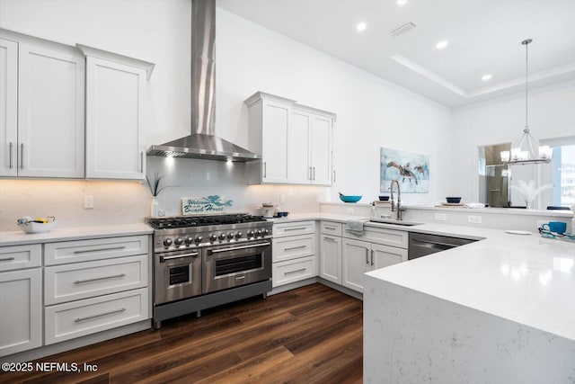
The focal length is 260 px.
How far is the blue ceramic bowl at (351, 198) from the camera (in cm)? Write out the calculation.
Edge pixels: (339, 197), (361, 199)
Real size ≈ 32.3 cm
Size in pixels = √((361 - 339)² + (199 - 197)²) = 22 px
Depth = focal length · real size / size in pixels = 260 · 32.3 / 22 = 381.7 cm
